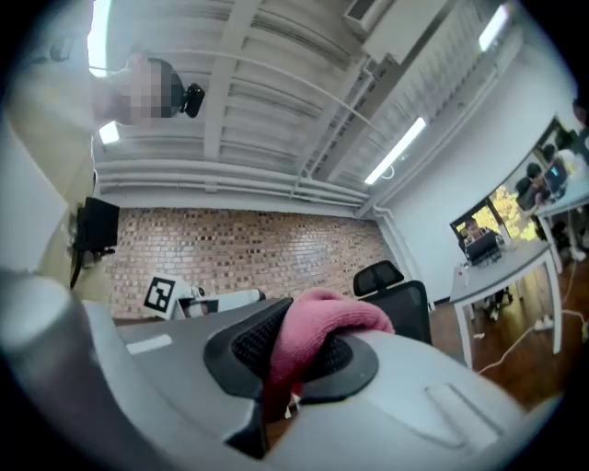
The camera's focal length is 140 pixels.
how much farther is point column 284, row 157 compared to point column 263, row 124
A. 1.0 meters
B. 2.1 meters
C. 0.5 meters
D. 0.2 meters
C
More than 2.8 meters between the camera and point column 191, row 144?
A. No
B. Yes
A
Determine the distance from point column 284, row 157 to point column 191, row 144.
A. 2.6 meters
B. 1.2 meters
B
